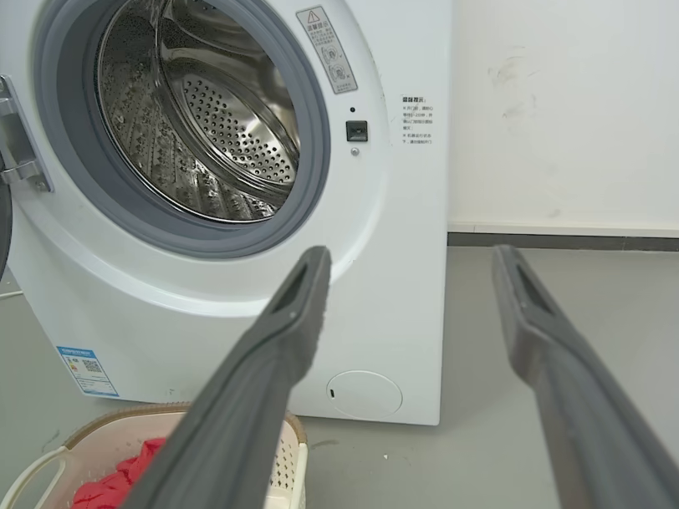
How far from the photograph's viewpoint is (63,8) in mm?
449

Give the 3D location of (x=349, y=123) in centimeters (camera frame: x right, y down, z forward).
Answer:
(0.9, -13.8, 43.3)

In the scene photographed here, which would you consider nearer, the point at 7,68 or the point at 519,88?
the point at 7,68

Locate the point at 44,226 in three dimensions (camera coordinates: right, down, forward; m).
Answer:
(-0.387, -0.038, 0.599)

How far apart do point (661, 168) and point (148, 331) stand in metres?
1.123

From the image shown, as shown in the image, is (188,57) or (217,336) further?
(188,57)

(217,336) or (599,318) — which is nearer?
(217,336)

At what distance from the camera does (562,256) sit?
1034 millimetres

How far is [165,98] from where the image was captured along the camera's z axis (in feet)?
2.807

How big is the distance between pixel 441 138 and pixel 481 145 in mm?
646

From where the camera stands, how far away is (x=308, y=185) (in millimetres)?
483

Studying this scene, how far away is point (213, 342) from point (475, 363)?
467mm

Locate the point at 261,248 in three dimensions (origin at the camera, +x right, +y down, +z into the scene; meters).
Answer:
(-0.099, -0.008, 0.548)

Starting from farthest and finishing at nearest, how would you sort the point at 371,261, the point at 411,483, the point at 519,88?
the point at 519,88
the point at 411,483
the point at 371,261

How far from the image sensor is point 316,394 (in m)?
0.656

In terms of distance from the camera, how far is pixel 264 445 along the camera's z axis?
74 mm

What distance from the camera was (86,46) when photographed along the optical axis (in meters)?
0.507

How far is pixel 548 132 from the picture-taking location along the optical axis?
0.913m

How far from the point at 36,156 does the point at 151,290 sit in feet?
0.703

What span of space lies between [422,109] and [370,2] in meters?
0.103

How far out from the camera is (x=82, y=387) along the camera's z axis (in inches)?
30.64

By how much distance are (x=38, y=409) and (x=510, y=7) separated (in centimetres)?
119.8

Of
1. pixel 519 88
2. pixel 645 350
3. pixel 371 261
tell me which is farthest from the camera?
pixel 519 88
